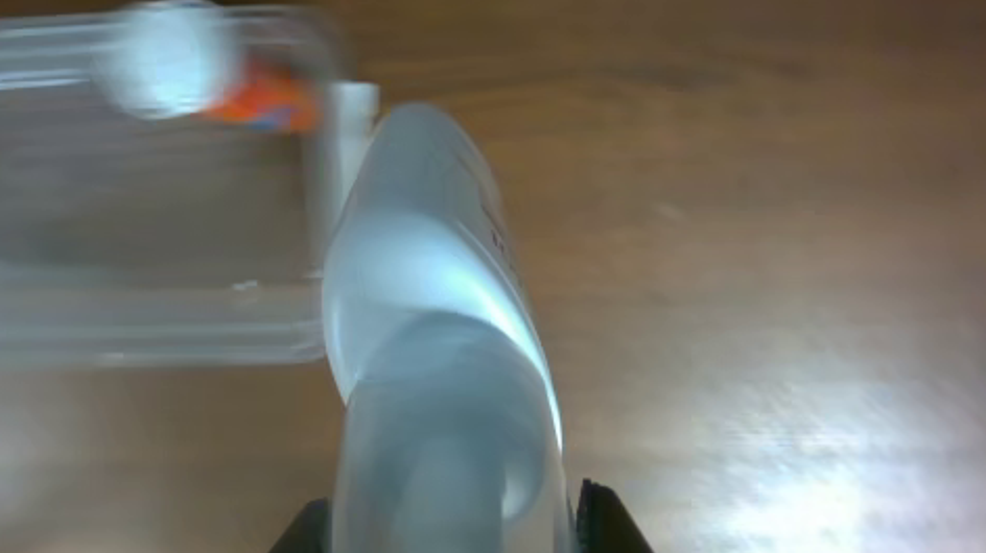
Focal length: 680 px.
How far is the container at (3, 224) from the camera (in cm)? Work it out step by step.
Real size ≈ 18.8 cm
Edges: (49, 20), (51, 362)
Size in pixels = sqrt((51 - 49)^2 + (362 - 20)^2) = 342 px
Distance = focal length * real size / size in pixels = 680 * 18.8 / 342 = 37.4 cm
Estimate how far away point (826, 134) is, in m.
0.32
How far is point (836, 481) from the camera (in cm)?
35.4
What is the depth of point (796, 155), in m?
0.32
